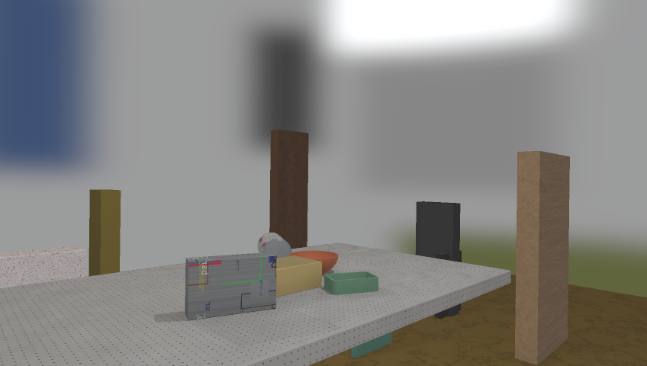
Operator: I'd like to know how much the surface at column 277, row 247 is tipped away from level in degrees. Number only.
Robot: 90
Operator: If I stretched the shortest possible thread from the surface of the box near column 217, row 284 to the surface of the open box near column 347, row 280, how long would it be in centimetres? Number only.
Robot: 11
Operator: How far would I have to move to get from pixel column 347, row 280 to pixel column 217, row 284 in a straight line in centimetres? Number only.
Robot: 23
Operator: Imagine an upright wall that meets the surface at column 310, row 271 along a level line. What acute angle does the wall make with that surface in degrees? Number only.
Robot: 0
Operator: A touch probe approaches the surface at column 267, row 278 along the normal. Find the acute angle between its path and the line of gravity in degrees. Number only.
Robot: 90
